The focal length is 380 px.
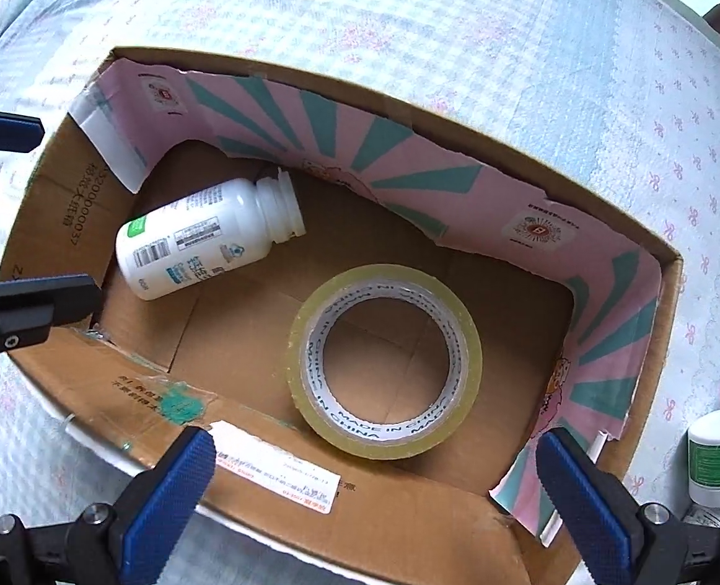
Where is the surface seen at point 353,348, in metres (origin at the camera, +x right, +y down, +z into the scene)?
(-0.004, 0.032, 0.216)

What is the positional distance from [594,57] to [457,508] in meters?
0.368

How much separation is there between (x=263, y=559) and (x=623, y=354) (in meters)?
0.243

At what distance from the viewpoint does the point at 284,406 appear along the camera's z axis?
21.1cm

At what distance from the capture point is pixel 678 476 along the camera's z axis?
0.188 metres

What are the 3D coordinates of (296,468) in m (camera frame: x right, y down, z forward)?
(-0.030, 0.080, 0.160)

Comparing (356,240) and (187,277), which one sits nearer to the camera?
(187,277)

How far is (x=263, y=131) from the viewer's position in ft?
0.627

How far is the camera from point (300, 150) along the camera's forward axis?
0.198 m

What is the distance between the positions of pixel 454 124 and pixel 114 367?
0.207m

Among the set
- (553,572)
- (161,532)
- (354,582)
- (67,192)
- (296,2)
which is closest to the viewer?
(161,532)

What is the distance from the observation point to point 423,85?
0.240 metres

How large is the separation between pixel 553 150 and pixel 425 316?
0.150 metres

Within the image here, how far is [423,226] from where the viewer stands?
0.210 metres

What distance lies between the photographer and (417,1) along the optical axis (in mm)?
256

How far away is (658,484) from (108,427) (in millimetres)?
346

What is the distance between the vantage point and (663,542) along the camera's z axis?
4.5 cm

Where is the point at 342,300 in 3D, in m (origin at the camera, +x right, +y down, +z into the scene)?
(-0.009, 0.004, 0.193)

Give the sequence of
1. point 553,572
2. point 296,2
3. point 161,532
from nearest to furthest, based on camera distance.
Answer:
point 161,532 → point 553,572 → point 296,2

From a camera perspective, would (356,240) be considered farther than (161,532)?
Yes

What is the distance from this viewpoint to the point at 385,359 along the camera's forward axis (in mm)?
215

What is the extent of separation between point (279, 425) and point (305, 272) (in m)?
0.089

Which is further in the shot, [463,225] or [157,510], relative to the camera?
[463,225]
